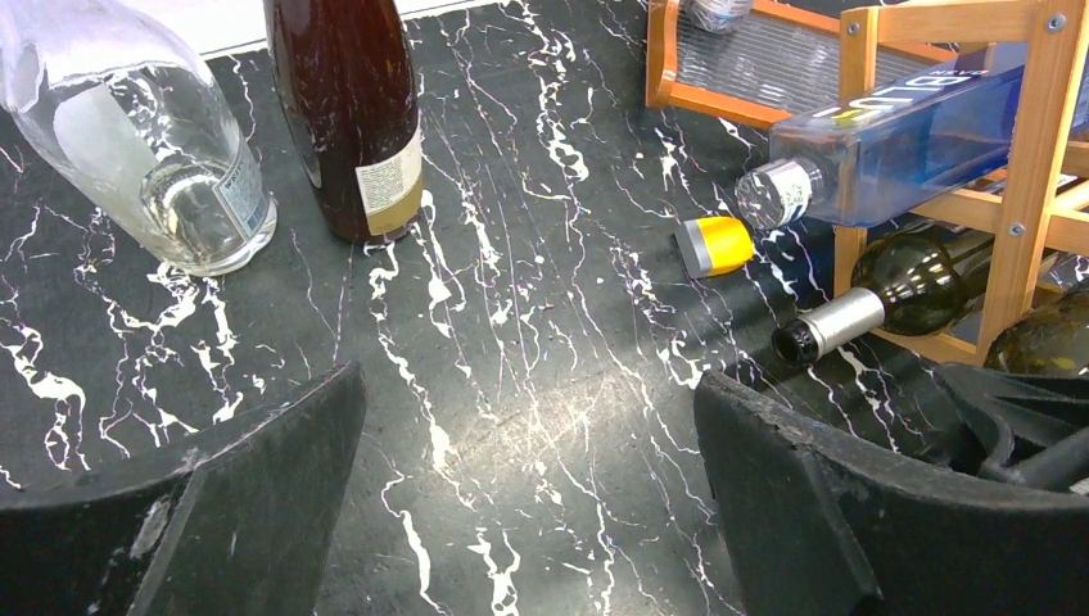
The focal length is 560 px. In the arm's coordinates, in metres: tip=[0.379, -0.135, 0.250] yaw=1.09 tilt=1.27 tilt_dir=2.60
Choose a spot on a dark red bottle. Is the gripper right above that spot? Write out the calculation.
Dark red bottle: pixel (347, 116)
Going straight down, the gripper lands at: (470, 473)
Offset right in the picture ~ -0.077 m
Offset up in the picture ~ 0.159 m
Picture right, in the arm's axes = (cos(yaw), sin(yaw)) = (cos(1.09), sin(1.09)) = (0.462, 0.887)
Picture up, in the arm's axes = (-sin(yaw), cos(yaw)) = (-0.887, 0.462)
Move = offset right * picture right + offset up * picture up = -0.077 * (0.462, 0.887) + 0.159 * (-0.887, 0.462) = (-0.177, 0.005) m
Target = tip + move = (0.379, -0.135) + (-0.177, 0.005) = (0.202, -0.130) m
Distance to move = sqrt((-0.177)**2 + 0.005**2) = 0.177 m
Lined up (within 0.02 m)? 0.177 >= 0.02, so no
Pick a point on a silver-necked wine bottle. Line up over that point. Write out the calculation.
Silver-necked wine bottle: pixel (848, 315)
Going straight down, the gripper lands at: (470, 473)
Offset right in the picture ~ 0.224 m
Offset up in the picture ~ 0.087 m
Picture right, in the arm's axes = (cos(yaw), sin(yaw)) = (cos(1.09), sin(1.09)) = (0.462, 0.887)
Picture up, in the arm's axes = (-sin(yaw), cos(yaw)) = (-0.887, 0.462)
Move = offset right * picture right + offset up * picture up = 0.224 * (0.462, 0.887) + 0.087 * (-0.887, 0.462) = (0.026, 0.239) m
Target = tip + move = (0.379, -0.135) + (0.026, 0.239) = (0.405, 0.104) m
Distance to move = sqrt(0.026**2 + 0.239**2) = 0.240 m
Lined up to begin with (within 0.02 m)? 0.240 >= 0.02, so no
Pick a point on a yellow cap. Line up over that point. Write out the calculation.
Yellow cap: pixel (715, 244)
Going straight down, the gripper lands at: (470, 473)
Offset right in the picture ~ 0.179 m
Offset up in the picture ~ 0.169 m
Picture right, in the arm's axes = (cos(yaw), sin(yaw)) = (cos(1.09), sin(1.09)) = (0.462, 0.887)
Picture up, in the arm's axes = (-sin(yaw), cos(yaw)) = (-0.887, 0.462)
Move = offset right * picture right + offset up * picture up = 0.179 * (0.462, 0.887) + 0.169 * (-0.887, 0.462) = (-0.067, 0.237) m
Target = tip + move = (0.379, -0.135) + (-0.067, 0.237) = (0.312, 0.102) m
Distance to move = sqrt((-0.067)**2 + 0.237**2) = 0.246 m
Lined up to begin with (within 0.02 m)? 0.246 >= 0.02, so no
